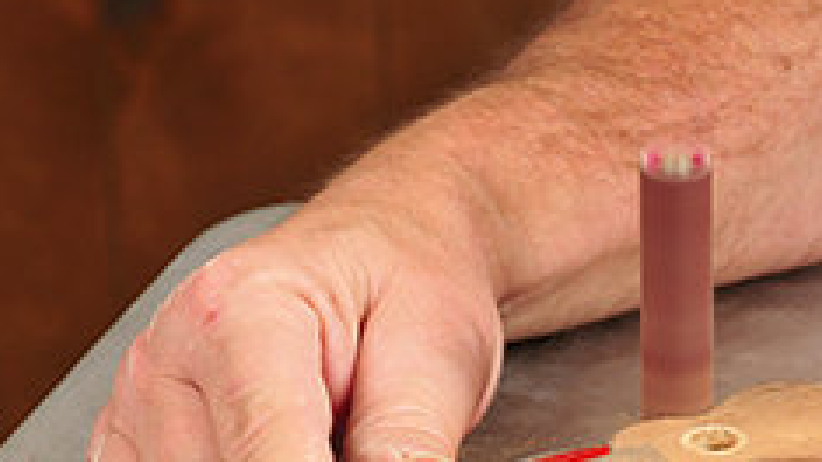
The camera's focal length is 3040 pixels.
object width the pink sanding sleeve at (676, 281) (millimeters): 14
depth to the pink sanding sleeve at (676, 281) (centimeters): 65
